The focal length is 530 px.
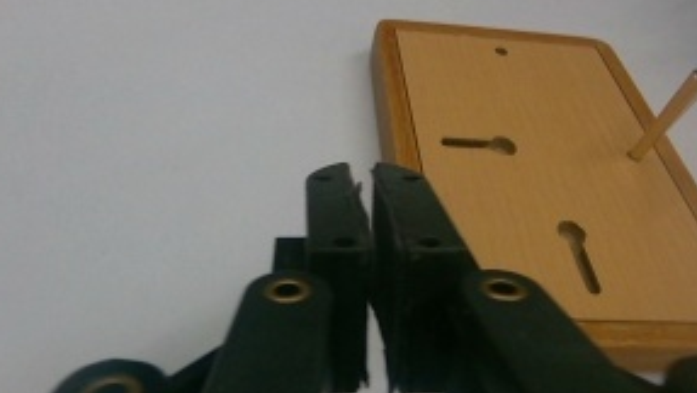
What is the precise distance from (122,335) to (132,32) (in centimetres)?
17.2

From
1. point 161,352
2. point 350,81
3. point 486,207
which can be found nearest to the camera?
point 161,352

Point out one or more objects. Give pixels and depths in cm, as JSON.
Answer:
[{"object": "peg", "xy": [669, 115], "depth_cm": 21.2}, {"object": "board", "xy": [564, 202], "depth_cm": 20.1}]

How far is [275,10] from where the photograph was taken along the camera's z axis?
11.87 inches

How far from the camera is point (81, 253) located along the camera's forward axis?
0.587ft

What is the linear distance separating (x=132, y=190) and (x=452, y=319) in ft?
0.527

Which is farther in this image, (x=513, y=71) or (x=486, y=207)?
(x=513, y=71)

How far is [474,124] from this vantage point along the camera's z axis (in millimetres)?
224

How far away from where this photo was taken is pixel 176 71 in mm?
253

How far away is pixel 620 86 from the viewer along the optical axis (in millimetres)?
258

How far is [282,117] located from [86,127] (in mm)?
84

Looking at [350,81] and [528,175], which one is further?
[350,81]

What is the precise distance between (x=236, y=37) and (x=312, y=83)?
2.05 inches

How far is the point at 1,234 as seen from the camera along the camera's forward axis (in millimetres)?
179

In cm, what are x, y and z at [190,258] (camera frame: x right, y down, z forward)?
(-5.6, 2.2, 18.4)

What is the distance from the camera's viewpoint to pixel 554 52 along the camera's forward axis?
10.64 inches

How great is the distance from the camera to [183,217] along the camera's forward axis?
196 millimetres

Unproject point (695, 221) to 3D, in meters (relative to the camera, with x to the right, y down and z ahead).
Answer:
(0.132, 0.010, 0.204)
